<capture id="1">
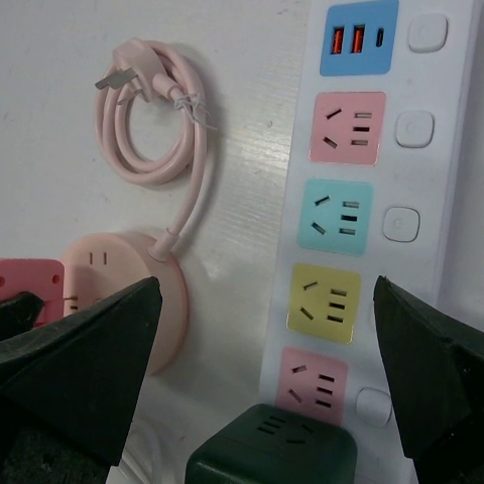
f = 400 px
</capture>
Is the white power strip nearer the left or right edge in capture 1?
right
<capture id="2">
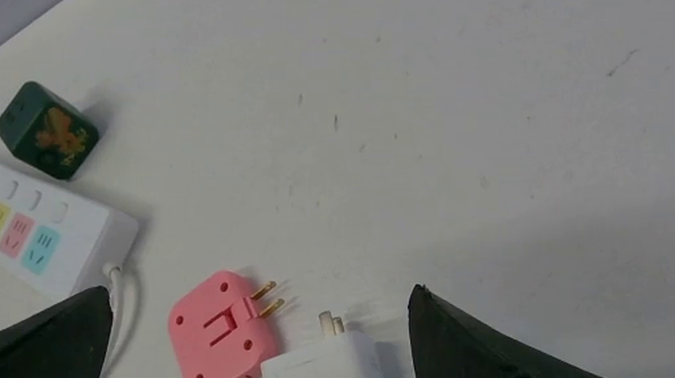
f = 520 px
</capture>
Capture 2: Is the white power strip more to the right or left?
left
